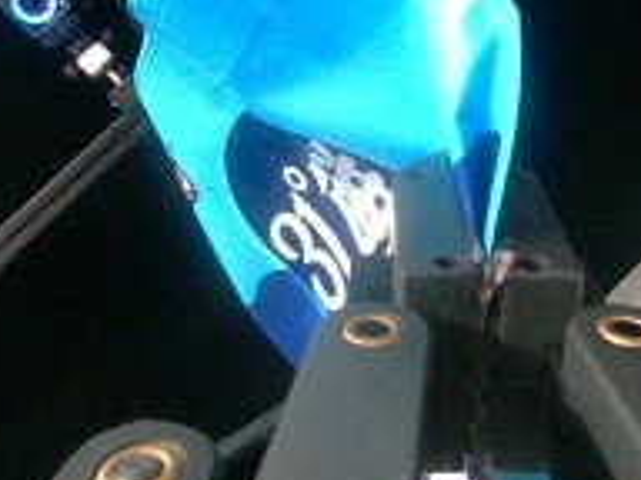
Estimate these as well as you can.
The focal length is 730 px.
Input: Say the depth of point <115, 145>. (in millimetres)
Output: 1010 millimetres
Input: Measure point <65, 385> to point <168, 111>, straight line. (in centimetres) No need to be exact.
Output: 103 centimetres
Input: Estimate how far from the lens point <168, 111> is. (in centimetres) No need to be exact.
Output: 16 centimetres
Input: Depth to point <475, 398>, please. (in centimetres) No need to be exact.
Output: 8 centimetres
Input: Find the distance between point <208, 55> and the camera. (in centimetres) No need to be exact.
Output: 15 centimetres
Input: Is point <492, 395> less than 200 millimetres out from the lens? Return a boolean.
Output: True
